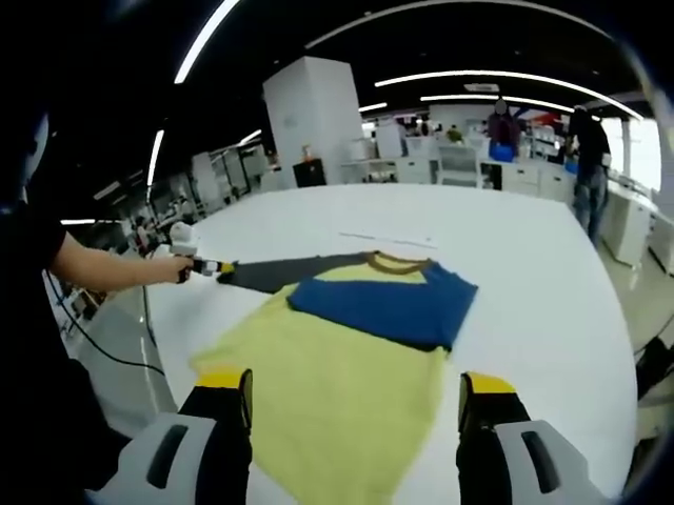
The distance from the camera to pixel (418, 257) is 17.9 inches.
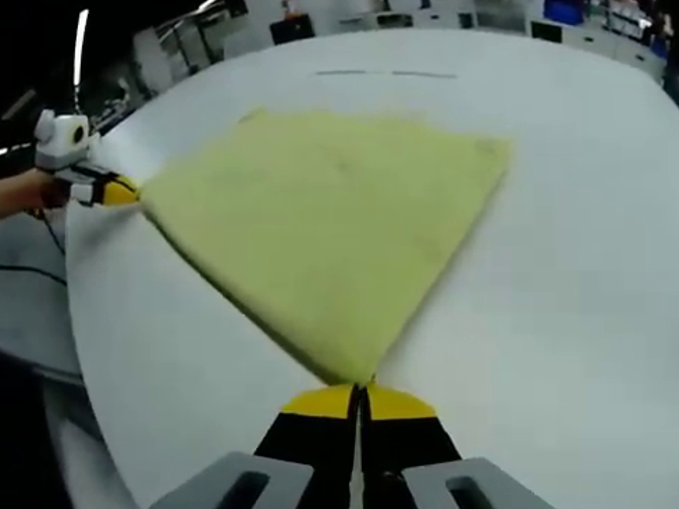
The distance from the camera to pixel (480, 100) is 11.2 inches.
